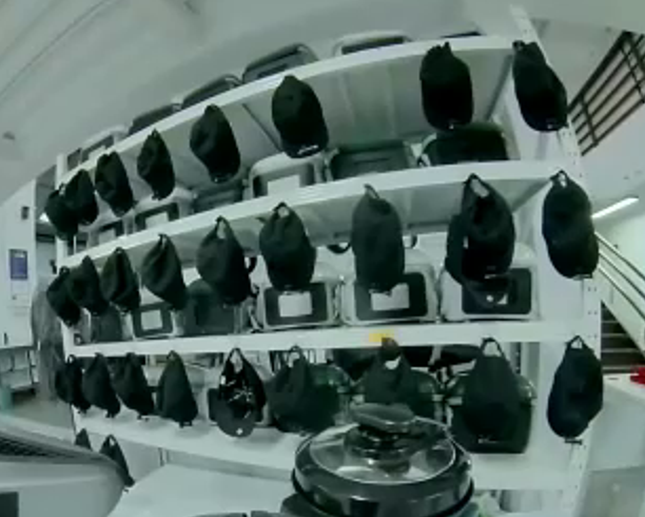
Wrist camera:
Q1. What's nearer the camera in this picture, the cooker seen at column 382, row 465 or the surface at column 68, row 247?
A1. the cooker seen at column 382, row 465

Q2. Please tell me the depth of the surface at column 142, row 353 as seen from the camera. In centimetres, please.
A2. 102.6 cm

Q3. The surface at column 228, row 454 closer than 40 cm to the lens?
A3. nope

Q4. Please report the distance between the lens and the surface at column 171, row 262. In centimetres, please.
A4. 100.2 cm

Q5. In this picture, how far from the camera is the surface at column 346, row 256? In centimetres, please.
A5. 157.2 cm

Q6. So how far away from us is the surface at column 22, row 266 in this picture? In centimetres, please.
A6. 335.8 cm

